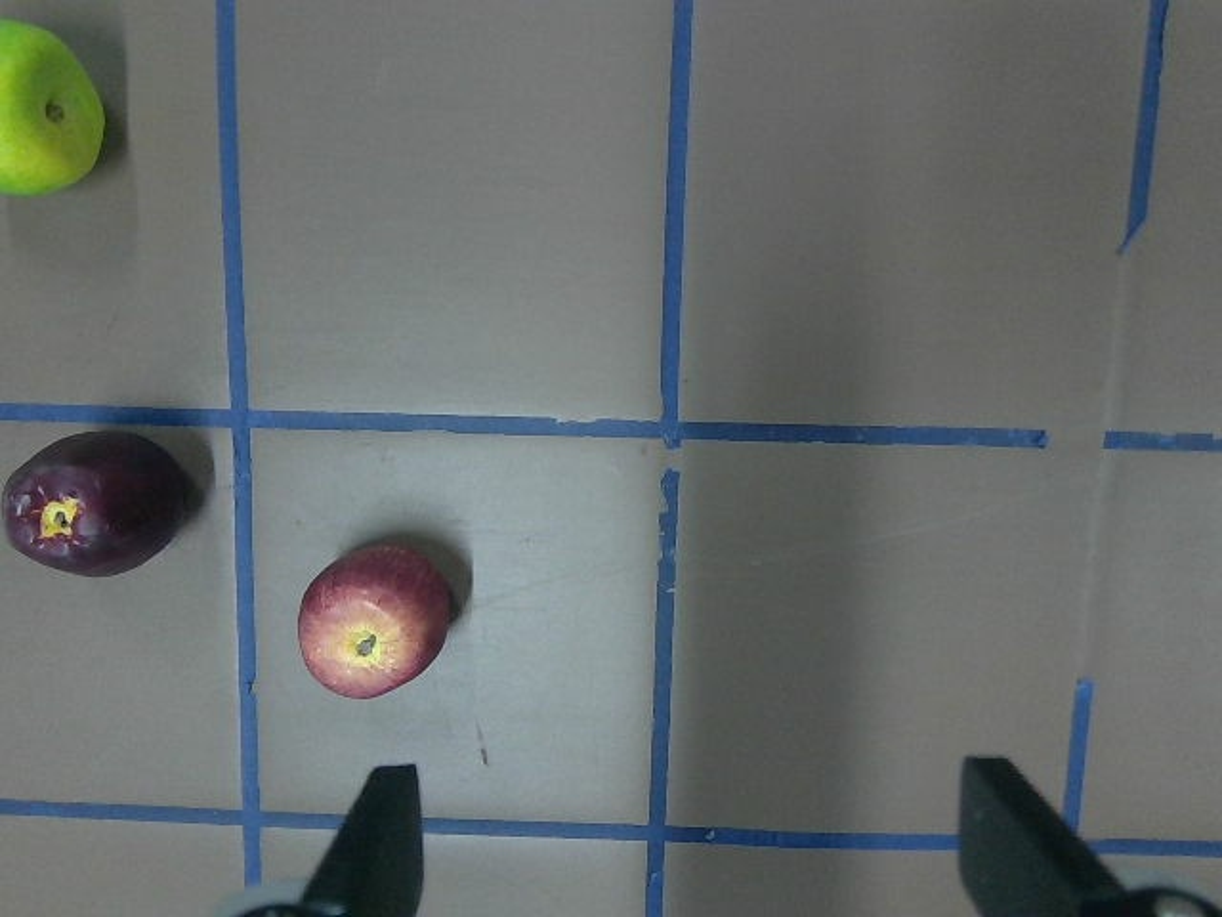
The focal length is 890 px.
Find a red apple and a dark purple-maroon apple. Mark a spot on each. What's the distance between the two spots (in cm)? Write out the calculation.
Red apple: pixel (375, 610), depth ≈ 44.5 cm
Dark purple-maroon apple: pixel (96, 505), depth ≈ 42.9 cm
Offset in the image plane ≈ 14.2 cm
Depth offset = 44.5 − 42.9 = 1.6 cm
Total distance = √(offset in the image plane² + depth offset²) = √(14.2² + 1.6²) = 14.3 cm
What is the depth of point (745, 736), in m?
0.510
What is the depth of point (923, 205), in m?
0.466
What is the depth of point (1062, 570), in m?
0.492
